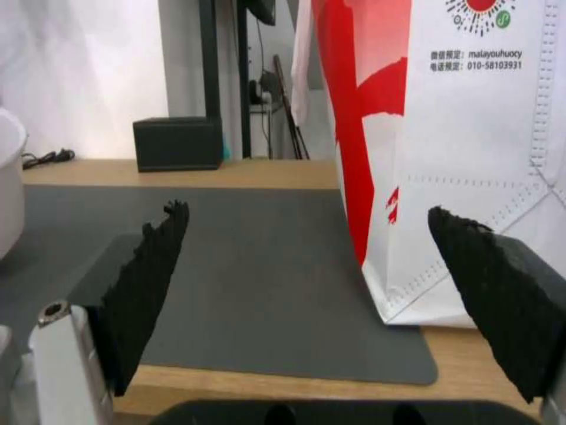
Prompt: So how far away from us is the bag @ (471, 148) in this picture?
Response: Approx. 7.9 inches.

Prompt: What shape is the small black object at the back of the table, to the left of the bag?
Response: It is a rectangular box shape.

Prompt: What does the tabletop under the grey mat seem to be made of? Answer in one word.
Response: Wood

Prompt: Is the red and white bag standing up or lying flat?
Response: The bag is standing upright.

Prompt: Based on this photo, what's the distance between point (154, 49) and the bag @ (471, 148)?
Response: Approx. 33.3 inches.

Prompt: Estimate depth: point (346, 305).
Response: Approx. 12.0 inches.

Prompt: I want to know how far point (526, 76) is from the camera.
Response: Approx. 7.3 inches.

